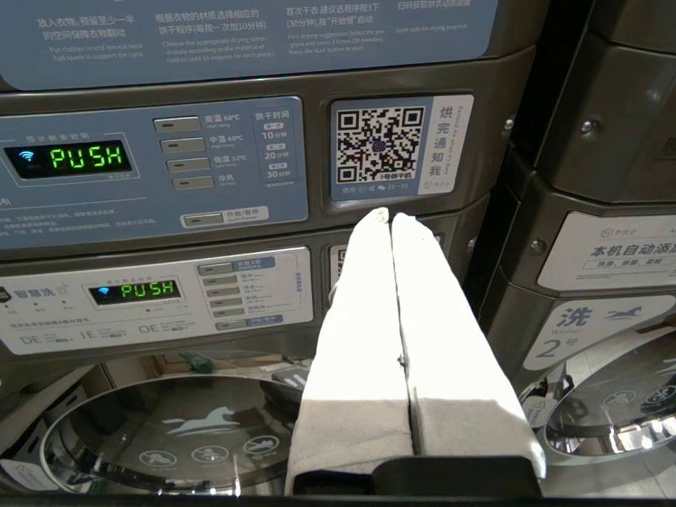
Is the surface at x=652, y=91 less than 0.51 meters from the camera? True or false?
Answer: true
What is the distance between the camera and the surface at x=256, y=217?
Answer: 0.36 meters
How far does the surface at x=94, y=32 lie from the point of view of this shot?
Answer: 0.25 meters
Need to know the nearer one: the surface at x=555, y=451 or the surface at x=647, y=461.
Answer: the surface at x=555, y=451
How far apart, point to point, are the surface at x=256, y=217 and the surface at x=647, y=461?
Answer: 1.12 meters
Is the surface at x=238, y=362 more remote from the camera than the surface at x=543, y=157? True or false?
Answer: true
Tell me how far it is between the surface at x=543, y=157 and the surface at x=652, y=91.
Answer: 0.10 meters
